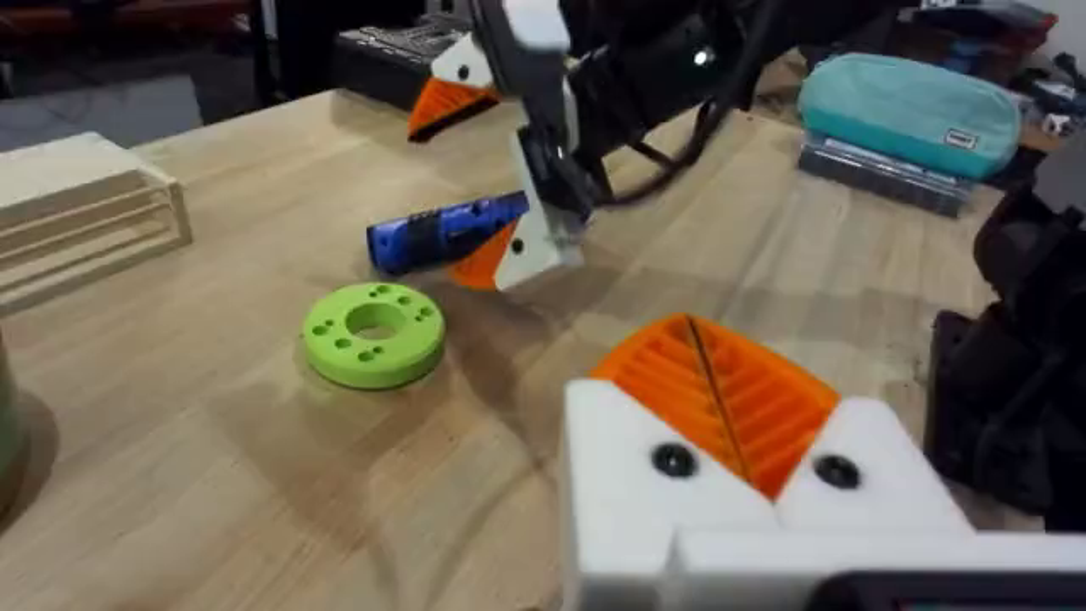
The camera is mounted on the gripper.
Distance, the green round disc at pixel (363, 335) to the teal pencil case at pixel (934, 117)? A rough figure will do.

They're about 69 centimeters apart.

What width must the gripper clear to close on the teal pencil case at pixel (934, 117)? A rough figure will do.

12 centimeters

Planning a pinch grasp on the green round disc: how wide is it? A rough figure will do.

8 centimeters or so.

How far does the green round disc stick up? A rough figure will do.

It's 2 centimeters tall.

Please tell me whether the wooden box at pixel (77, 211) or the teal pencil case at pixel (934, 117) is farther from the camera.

It's the teal pencil case.

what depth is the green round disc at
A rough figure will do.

The depth is 41 centimeters.

